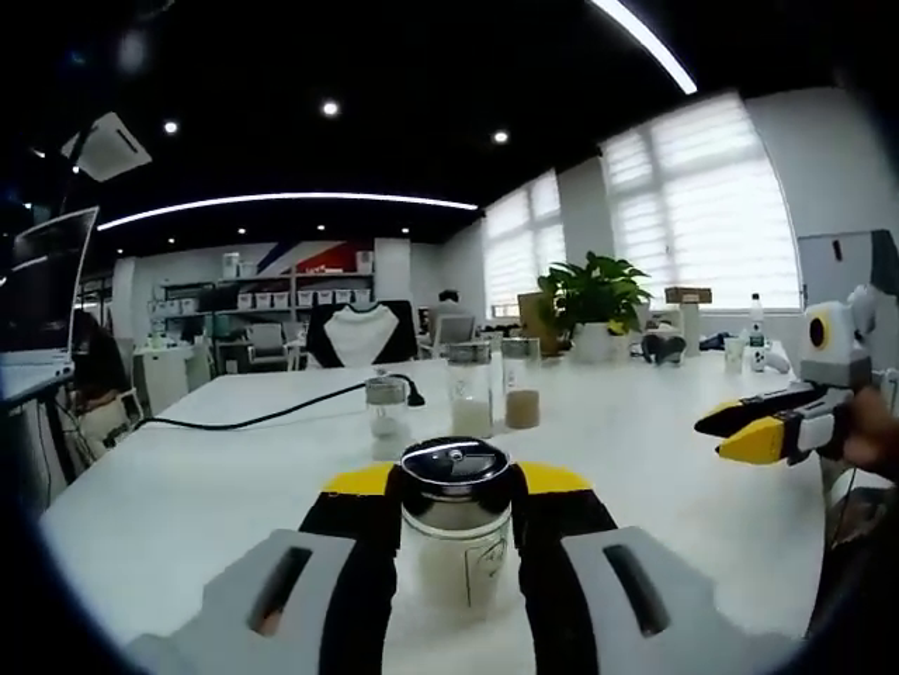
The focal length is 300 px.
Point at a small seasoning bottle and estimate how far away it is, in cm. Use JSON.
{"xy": [520, 350], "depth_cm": 38.6}
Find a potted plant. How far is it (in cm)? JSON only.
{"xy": [585, 298], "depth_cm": 86.3}
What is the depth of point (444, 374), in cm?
84.0
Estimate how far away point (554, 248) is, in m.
3.160
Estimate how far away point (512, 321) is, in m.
3.950
